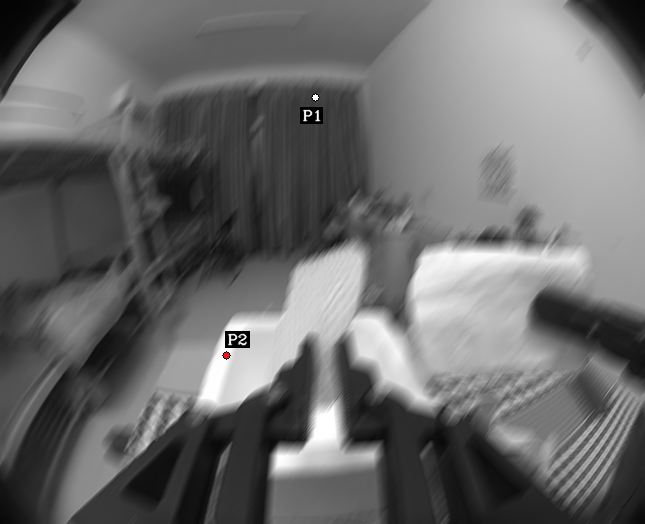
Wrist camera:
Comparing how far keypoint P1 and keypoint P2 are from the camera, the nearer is keypoint P2.
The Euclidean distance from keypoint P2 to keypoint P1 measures 12.5 feet.
